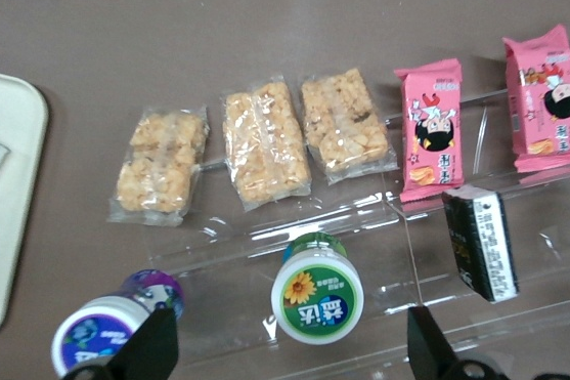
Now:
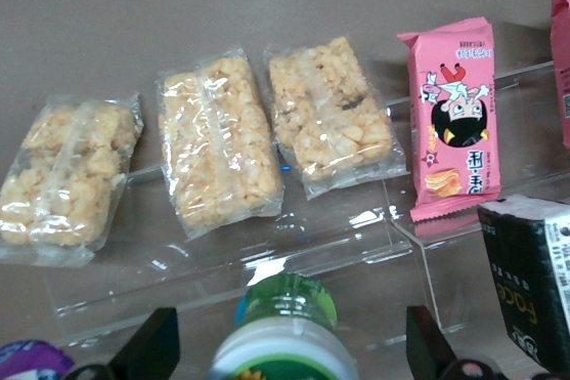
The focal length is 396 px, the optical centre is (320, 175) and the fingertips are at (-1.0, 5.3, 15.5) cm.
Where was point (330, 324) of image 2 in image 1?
[344, 255]
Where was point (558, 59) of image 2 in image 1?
[510, 89]
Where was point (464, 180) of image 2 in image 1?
[436, 174]
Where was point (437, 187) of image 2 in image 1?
[418, 179]
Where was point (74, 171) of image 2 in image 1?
[169, 161]
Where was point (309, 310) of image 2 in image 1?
[332, 248]
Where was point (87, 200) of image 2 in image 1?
[179, 182]
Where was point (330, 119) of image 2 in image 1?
[345, 129]
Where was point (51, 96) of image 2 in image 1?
[146, 107]
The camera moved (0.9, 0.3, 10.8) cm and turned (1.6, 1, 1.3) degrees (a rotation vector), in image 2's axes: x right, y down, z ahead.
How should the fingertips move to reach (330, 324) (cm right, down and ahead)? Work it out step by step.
In image 1: (344, 255)
Lens distortion: small
With the camera's turn undone = (344, 255) rotated by (-1.6, -1, -1.3) degrees = (339, 266)
Disparity in y = 266 - 324 = -58 px
Pixels from centre = 266 - 175 = 91 px
Depth = (focal length · move down - pixels from centre · move ahead) / disparity = (396 · 0.3 - 91 · 10.8) / (-58) = (118.8 - 982.8) / (-58) = -864 / (-58) = 14.9 cm
Right of the camera = (x - centre x) · depth / focal length = (330 - 320) · 14.9 / 396 = 0.4 cm
Down from the camera = (y - centre y) · depth / focal length = (324 - 175) · 14.9 / 396 = 5.6 cm
From the fingertips = (right, down, depth) - fingertips = (0.4, 5.6, 14.9) - (-1.0, 5.3, 15.5) = (1.4, 0.3, -0.6) cm
Would the fingertips close on that exact spot? yes
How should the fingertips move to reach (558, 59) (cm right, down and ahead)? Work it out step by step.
In image 1: (510, 89)
Lens distortion: small
With the camera's turn undone = (510, 89) rotated by (-1.6, -1, -1.3) degrees = (499, 97)
Disparity in x = 499 - 558 = -59 px
Pixels from centre = 499 - 320 = 179 px
Depth = (focal length · move right - pixels from centre · move ahead) / disparity = (396 · 0.9 - 179 · 10.8) / (-59) = (356.4 - 1933.2) / (-59) = -1576.8 / (-59) = 26.7 cm
Right of the camera ≈ 16.3 cm
Down from the camera ≈ -7.9 cm
From the fingertips = (right, down, depth) - fingertips = (16.3, -7.9, 26.7) - (-1.0, 5.3, 15.5) = (17.3, -13.2, 11.2) cm
Would the fingertips close on that exact spot? no
